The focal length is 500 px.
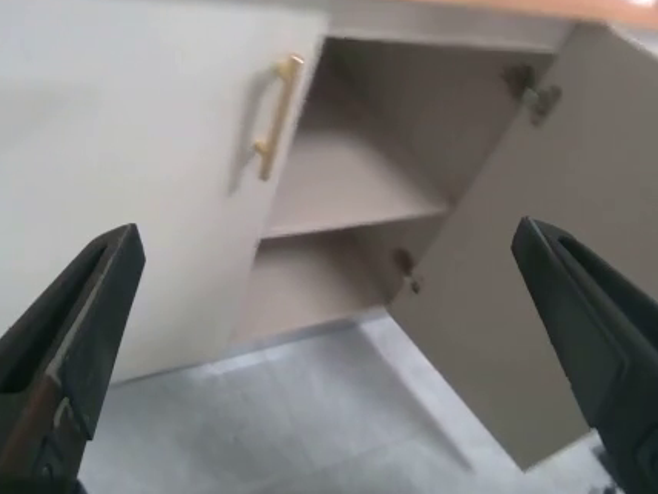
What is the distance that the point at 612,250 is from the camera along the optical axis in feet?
2.311

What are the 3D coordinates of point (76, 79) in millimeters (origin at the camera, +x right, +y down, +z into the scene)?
(-185, -123, 354)

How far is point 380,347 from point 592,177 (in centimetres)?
65.1

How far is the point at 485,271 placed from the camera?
895 millimetres

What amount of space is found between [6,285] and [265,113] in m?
0.315

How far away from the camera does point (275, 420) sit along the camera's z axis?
0.980 m

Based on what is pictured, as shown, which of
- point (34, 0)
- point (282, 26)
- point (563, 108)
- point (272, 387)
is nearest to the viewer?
point (34, 0)

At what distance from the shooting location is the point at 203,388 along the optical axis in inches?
38.33

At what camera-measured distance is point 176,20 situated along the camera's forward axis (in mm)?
356

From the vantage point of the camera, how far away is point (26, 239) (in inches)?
17.68

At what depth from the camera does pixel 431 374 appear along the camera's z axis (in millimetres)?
1196

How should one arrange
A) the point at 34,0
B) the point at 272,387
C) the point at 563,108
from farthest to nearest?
the point at 272,387 > the point at 563,108 > the point at 34,0

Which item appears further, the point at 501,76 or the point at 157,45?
the point at 501,76

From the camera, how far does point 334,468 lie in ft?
3.130

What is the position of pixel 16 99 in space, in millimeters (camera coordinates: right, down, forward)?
(-225, -106, 342)

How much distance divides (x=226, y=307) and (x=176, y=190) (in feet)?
1.019

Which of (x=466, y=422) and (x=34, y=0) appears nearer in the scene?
(x=34, y=0)

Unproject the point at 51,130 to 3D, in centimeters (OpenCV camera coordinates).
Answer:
(-21.7, -9.2, 37.6)

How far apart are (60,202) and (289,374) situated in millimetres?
725

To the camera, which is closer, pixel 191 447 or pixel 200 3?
pixel 200 3

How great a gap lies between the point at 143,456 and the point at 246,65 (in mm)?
715

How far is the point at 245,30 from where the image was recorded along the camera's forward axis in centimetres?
39.0

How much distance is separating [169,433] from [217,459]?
9.9cm
